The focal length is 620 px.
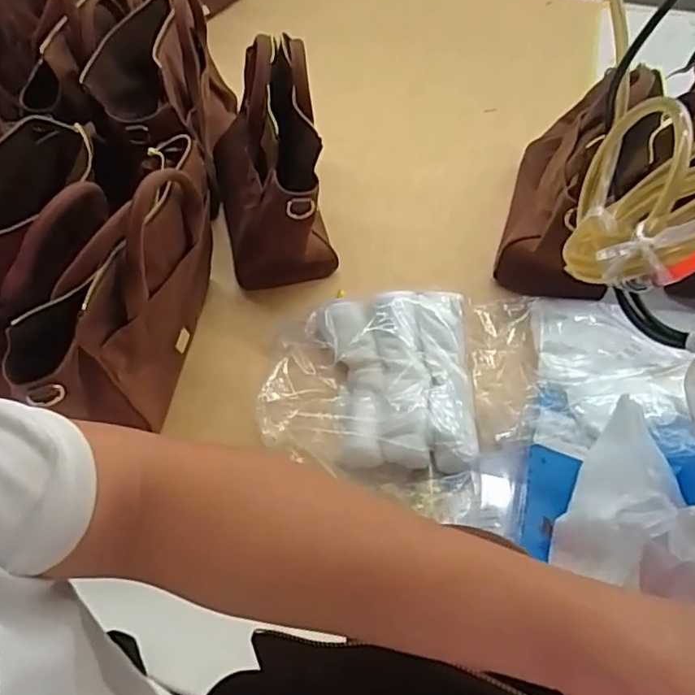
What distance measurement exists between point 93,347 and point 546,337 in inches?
17.91

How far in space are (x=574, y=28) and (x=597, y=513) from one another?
91.0 cm

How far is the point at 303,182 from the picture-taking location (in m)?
0.608

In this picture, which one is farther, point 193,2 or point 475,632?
point 193,2

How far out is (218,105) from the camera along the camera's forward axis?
2.794 feet

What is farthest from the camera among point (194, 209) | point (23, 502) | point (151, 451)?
point (194, 209)

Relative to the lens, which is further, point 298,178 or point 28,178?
point 28,178

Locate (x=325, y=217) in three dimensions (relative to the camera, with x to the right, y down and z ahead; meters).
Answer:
(-0.033, -0.177, 0.830)

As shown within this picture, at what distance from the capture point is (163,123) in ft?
2.223

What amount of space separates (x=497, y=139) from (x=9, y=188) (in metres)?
0.862

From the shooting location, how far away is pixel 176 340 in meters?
0.643

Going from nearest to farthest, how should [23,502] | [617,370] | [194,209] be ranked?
[23,502]
[194,209]
[617,370]

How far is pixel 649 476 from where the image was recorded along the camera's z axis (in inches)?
19.75

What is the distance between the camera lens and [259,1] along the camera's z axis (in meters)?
1.122

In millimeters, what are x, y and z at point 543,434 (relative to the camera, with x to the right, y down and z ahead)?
(180, 80, 601)

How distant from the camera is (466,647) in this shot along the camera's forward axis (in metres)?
0.296

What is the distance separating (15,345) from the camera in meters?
0.460

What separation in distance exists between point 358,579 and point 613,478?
29.7 cm

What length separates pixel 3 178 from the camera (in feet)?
2.187

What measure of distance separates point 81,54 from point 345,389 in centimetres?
48.6

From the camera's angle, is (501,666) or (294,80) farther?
(294,80)

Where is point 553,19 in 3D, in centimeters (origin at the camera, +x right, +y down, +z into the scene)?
(35.3, -57.5, 108.8)

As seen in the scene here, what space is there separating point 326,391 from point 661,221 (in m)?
0.383
